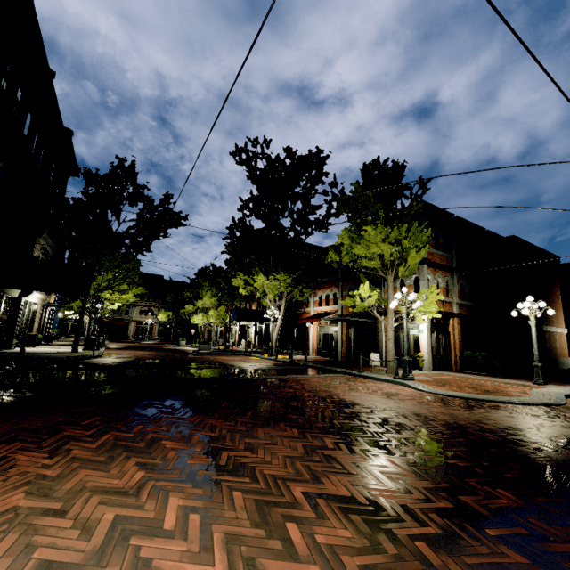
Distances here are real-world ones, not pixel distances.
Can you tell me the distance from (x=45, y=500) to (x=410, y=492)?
350cm

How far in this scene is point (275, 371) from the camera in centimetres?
1300

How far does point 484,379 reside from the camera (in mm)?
12898

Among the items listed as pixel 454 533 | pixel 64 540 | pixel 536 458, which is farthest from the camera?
pixel 536 458

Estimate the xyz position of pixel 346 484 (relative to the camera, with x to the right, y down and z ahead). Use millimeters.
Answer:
(666, 2174, 3113)

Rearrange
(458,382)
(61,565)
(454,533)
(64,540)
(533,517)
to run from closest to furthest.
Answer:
(61,565) < (64,540) < (454,533) < (533,517) < (458,382)

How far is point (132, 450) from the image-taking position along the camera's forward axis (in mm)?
3701

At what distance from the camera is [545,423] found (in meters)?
6.21

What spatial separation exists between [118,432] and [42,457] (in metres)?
1.02

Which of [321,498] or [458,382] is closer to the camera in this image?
[321,498]

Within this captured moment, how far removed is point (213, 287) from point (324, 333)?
16652mm

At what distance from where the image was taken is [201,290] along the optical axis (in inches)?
1428

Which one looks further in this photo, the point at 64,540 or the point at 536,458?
the point at 536,458

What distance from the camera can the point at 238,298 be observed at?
3006 centimetres

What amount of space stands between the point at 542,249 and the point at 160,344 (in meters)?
43.1

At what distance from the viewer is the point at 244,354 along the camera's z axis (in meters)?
23.4

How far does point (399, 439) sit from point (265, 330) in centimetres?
2735

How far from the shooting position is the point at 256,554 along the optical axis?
2.04 metres

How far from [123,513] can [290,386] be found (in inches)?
281

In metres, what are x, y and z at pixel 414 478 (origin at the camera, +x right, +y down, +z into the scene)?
(1.51, 2.26, 3.32)

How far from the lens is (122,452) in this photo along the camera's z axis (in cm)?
361

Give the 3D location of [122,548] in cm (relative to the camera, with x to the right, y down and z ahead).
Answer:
(-116, 188, 204)

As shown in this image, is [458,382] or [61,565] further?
[458,382]
